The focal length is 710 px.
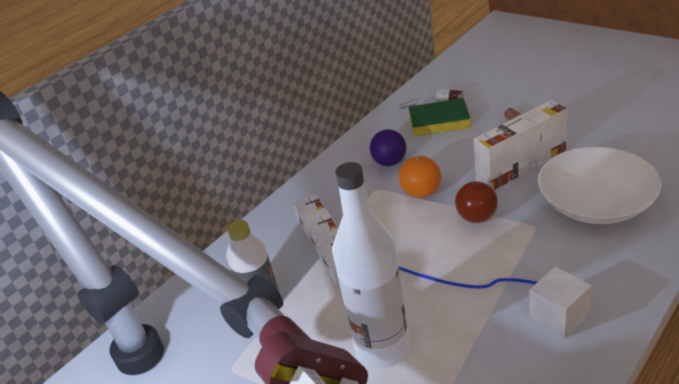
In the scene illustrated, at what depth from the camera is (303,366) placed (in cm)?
71.8

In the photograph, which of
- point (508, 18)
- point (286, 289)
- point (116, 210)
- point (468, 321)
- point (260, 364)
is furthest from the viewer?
point (508, 18)

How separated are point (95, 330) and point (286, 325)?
2.157 ft

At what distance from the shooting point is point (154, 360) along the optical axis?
994 millimetres

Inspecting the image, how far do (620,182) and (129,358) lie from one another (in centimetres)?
79.8

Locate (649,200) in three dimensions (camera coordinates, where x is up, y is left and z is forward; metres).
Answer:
(-0.013, -0.466, 1.062)

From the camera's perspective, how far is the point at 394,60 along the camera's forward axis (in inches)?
71.05

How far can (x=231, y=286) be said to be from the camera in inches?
33.82

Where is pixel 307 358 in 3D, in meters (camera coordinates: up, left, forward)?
(-0.169, 0.033, 0.717)

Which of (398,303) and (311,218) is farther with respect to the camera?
(311,218)

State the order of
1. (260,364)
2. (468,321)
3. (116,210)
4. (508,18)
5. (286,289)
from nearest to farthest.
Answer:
(260,364), (116,210), (468,321), (286,289), (508,18)

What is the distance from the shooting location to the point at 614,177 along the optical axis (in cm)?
114.3

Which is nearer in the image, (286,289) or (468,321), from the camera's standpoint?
(468,321)

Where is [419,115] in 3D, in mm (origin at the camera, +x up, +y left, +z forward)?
(147, -153, 1354)

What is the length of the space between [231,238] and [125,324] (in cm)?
18.3

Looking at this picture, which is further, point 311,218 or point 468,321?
point 311,218

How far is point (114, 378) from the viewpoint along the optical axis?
1.00 m

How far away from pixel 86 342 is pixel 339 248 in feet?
2.27

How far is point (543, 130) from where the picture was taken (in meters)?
1.18

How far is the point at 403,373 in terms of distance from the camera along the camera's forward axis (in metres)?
0.92

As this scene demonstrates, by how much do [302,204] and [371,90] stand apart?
0.66 meters

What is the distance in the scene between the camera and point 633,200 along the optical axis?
1.10 metres

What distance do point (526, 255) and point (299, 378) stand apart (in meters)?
0.48
